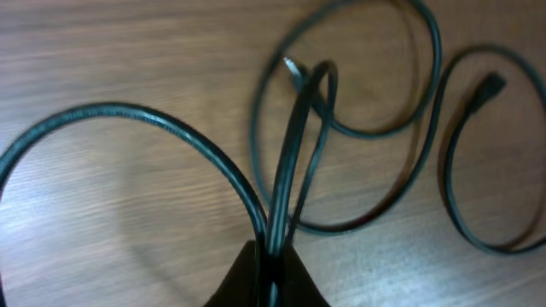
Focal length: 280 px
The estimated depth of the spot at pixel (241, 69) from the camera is 19cm.
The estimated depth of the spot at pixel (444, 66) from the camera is 23cm.
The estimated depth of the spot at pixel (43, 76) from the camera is 17cm.
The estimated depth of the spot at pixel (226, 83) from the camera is 19cm.
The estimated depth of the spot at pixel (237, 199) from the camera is 19cm.
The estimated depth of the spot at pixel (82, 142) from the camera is 17cm.
